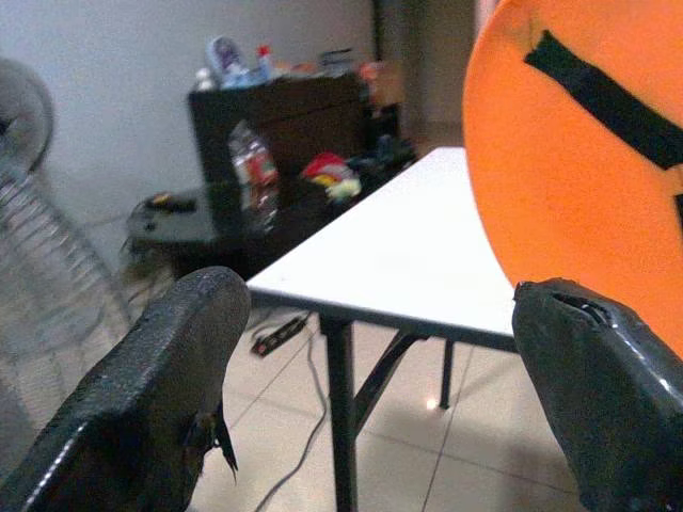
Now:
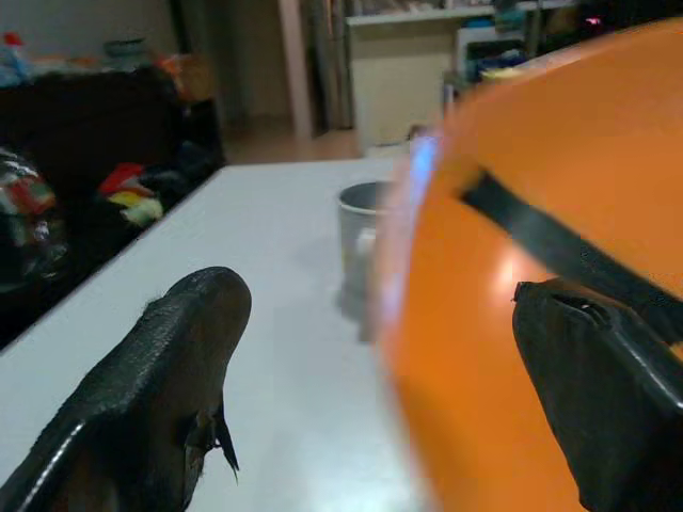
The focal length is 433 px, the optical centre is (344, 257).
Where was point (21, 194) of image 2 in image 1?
[253, 168]
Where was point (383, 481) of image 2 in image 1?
hidden
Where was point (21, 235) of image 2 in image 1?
[250, 199]
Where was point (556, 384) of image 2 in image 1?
on the gripper
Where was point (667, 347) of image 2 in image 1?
on the gripper
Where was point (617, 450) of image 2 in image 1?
on the gripper
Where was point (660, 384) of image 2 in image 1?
on the gripper
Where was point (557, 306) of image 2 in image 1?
on the gripper
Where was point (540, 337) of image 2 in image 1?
on the gripper
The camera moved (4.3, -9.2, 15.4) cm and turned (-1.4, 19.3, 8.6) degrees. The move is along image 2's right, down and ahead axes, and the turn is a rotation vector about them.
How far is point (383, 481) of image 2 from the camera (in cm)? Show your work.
In image 1: hidden, so can't triangulate
Estimated depth: about 22.6 cm
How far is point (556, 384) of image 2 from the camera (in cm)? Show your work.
In image 1: it moves with the camera, so can't triangulate
Estimated depth: about 8.1 cm
